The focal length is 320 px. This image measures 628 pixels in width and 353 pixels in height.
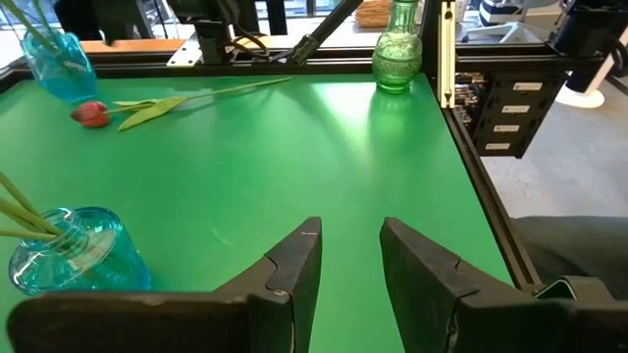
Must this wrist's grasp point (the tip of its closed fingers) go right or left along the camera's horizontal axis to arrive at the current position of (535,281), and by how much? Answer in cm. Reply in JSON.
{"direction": "right", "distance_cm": 17.7}

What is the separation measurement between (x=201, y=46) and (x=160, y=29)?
2118mm

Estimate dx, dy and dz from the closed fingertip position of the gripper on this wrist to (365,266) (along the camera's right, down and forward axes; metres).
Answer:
(0.035, 0.060, 0.182)

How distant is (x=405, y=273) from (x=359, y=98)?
17.56 inches

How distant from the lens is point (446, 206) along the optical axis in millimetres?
336

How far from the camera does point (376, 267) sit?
0.951 ft

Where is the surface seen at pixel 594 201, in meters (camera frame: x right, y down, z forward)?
(1.235, 0.096, 1.399)

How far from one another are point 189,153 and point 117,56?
356 millimetres

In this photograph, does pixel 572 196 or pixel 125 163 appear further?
pixel 572 196

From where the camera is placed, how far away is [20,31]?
0.454 m

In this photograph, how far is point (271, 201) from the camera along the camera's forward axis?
352 millimetres

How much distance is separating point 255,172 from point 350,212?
12.8cm

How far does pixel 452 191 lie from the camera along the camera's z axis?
0.351 m

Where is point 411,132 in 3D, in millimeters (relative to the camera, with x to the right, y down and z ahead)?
(129, -64, 430)

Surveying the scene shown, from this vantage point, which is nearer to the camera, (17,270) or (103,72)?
(17,270)

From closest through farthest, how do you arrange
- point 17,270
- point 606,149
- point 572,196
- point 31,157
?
point 17,270
point 31,157
point 572,196
point 606,149

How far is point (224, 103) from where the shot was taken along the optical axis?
1.648 feet

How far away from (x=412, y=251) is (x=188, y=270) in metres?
0.268

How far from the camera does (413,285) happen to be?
76mm

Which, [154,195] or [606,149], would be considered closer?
[154,195]

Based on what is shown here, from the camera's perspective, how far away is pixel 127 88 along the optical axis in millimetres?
548

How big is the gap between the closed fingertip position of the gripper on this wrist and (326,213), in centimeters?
22.7

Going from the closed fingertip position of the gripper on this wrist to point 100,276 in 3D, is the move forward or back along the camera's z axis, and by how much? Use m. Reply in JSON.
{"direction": "forward", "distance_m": 0.113}

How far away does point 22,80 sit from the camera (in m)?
0.582

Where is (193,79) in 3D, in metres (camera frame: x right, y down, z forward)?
(-0.218, -0.178, 0.562)

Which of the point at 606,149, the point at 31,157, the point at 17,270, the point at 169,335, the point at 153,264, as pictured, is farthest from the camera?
the point at 606,149

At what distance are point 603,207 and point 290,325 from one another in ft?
5.979
